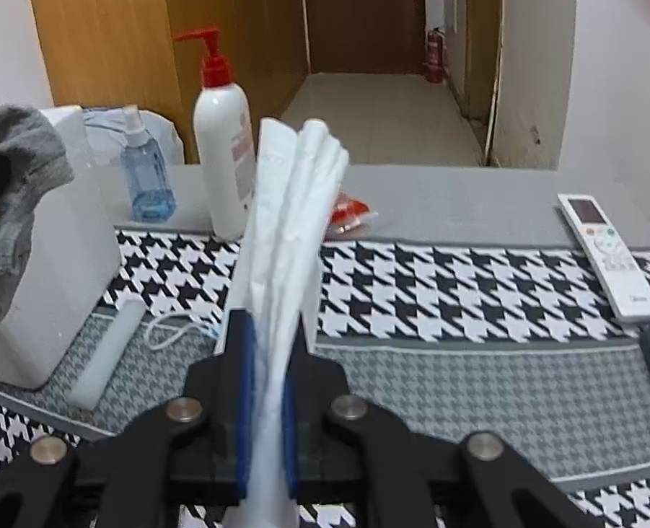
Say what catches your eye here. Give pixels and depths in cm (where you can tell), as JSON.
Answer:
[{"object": "remote", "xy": [606, 252], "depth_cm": 35.2}, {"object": "sock", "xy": [3, 216], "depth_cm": 14.7}, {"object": "folded white cloth", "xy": [292, 223], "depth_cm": 11.9}, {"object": "white cable", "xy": [177, 331]}, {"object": "white strip", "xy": [108, 353], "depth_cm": 29.8}, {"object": "box", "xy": [61, 266], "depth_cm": 29.5}]

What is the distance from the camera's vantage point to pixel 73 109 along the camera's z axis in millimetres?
298

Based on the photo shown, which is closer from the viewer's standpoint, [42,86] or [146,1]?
[146,1]

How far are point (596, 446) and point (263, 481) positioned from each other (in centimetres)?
24.7

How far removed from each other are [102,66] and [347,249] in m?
1.411

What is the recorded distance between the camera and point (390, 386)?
0.937 ft

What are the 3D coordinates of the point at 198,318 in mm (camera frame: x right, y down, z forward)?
(-99, 45, 342)

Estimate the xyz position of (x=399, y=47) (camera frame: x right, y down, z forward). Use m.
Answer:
(0.690, -1.826, 3.454)

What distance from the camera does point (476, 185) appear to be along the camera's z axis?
0.491m

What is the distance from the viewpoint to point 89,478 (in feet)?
0.209

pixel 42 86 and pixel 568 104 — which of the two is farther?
pixel 42 86

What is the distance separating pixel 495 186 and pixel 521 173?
56mm

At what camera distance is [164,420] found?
7.7cm

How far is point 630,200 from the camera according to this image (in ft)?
1.501

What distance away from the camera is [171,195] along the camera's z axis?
1.530 ft

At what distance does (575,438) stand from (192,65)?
1.606m

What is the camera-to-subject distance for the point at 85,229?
328 mm

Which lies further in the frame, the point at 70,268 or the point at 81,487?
the point at 70,268
